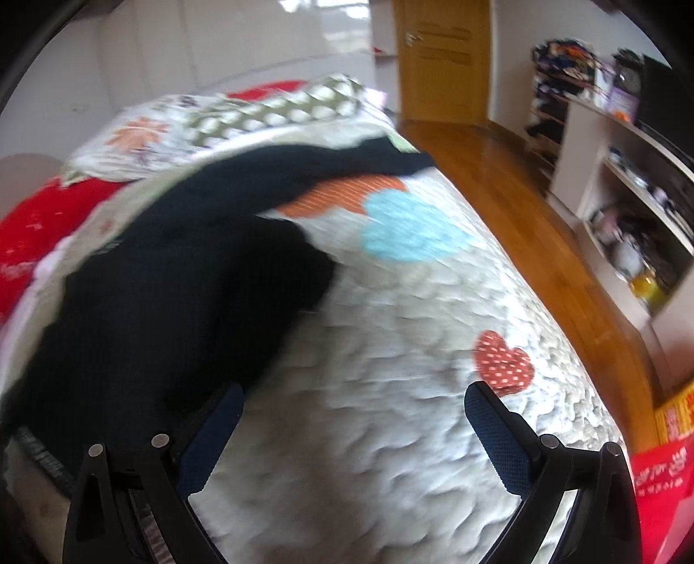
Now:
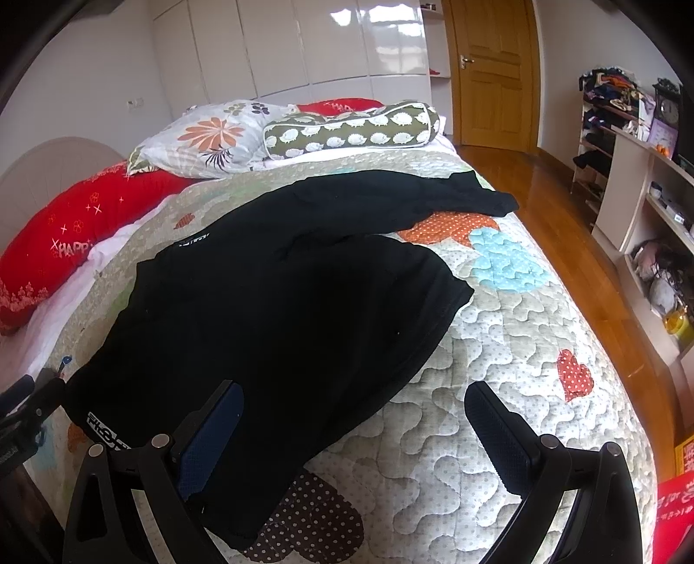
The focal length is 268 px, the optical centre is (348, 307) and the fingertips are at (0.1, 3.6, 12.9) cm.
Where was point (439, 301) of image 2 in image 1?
[289, 285]
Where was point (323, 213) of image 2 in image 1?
[210, 200]
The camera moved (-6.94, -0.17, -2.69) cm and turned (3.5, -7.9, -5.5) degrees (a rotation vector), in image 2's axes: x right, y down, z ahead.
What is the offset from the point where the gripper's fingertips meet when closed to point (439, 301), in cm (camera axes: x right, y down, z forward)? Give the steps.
Match in image 1: (289, 285)
Lens distortion: small
Without the rotation = (289, 285) rotated by (-3.5, 7.9, 5.5) degrees = (328, 298)
Parallax in x = 328 - 439 = -111 px
Pixels from centre = 328 - 348 = -20 px
Depth = (focal length * move right - pixels from centre * move ahead) / parallax = (268 * (-6.94) - (-20) * (-2.69)) / (-111) = (-1859.92 - 53.8) / (-111) = -1913.72 / (-111) = 17.2 cm
Right of the camera: about 6.0 cm
Down from the camera: about -0.4 cm
From the fingertips = (right, down, depth) - fingertips = (6.0, -0.4, 17.2) - (0.1, 3.6, 12.9) = (5.9, -4.0, 4.3) cm
Is that point where the fingertips would close? no
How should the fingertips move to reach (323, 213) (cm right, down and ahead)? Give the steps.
Match in image 1: (210, 200)
Lens distortion: too large to triangulate
Estimated depth: about 28.3 cm
Right of the camera: about -2.8 cm
Down from the camera: about -10.4 cm
From the fingertips = (right, down, depth) - fingertips = (-2.8, -10.4, 28.3) - (0.1, 3.6, 12.9) = (-2.9, -14.0, 15.4) cm
Is that point where the fingertips would close? no
